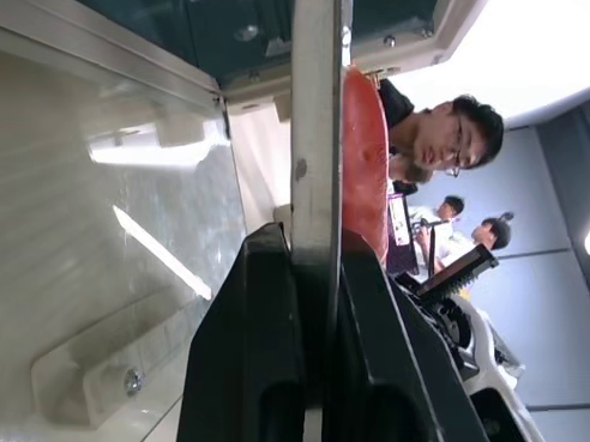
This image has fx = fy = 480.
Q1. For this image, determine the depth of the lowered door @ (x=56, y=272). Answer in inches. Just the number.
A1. 7.1

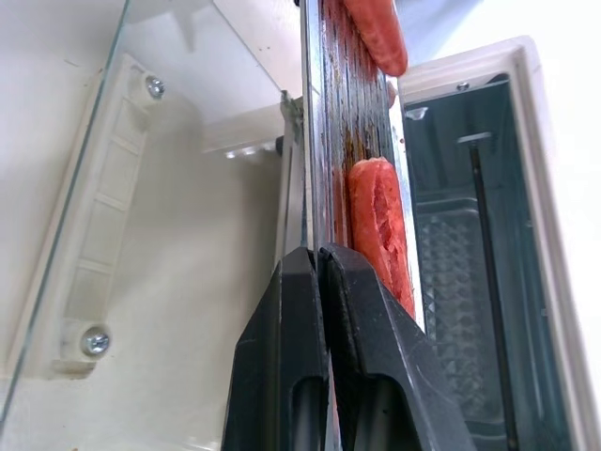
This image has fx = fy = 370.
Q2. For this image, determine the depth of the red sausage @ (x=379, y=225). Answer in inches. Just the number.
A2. 4.6

